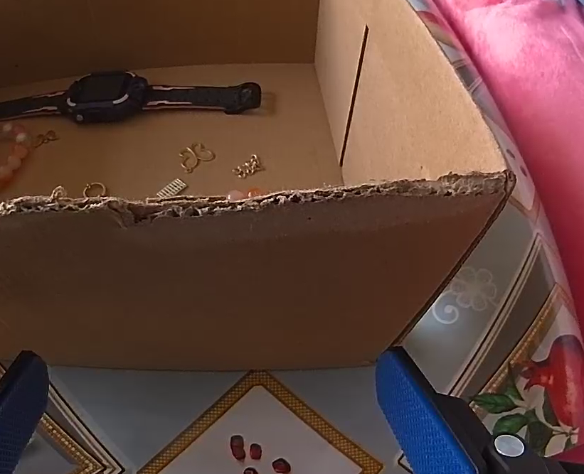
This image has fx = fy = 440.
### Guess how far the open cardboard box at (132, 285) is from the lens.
10.0 cm

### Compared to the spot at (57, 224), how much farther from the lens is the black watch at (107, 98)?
16.7 cm

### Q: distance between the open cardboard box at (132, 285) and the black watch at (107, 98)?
18.8 cm

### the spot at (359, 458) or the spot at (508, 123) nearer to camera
the spot at (359, 458)

